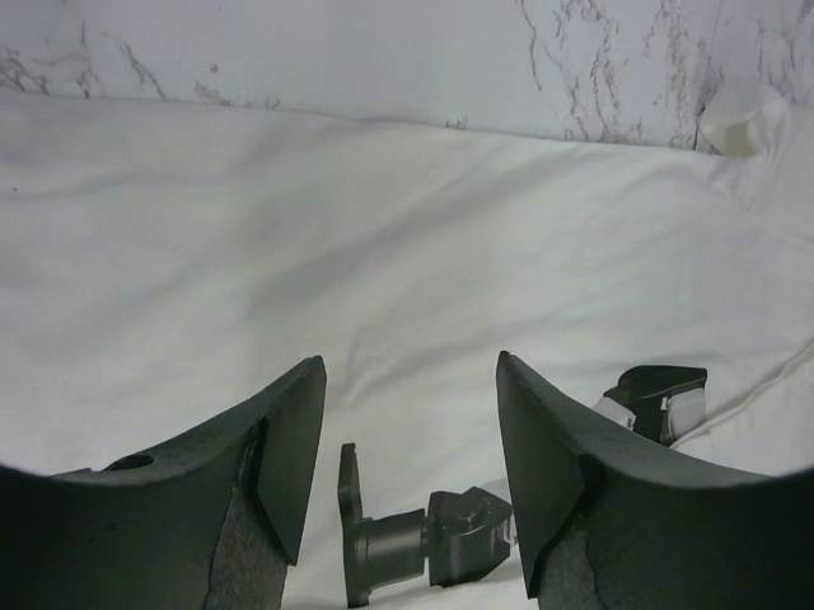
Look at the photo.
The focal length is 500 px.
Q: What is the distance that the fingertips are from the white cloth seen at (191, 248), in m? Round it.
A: around 0.12m
